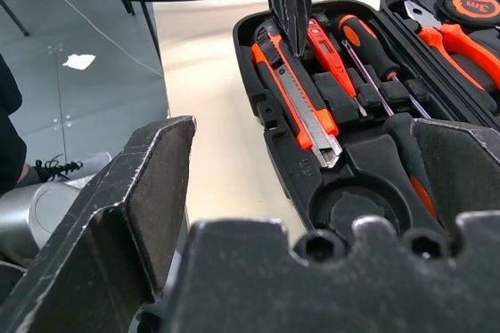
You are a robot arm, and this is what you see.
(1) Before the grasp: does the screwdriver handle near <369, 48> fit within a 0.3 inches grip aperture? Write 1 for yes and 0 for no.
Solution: 0
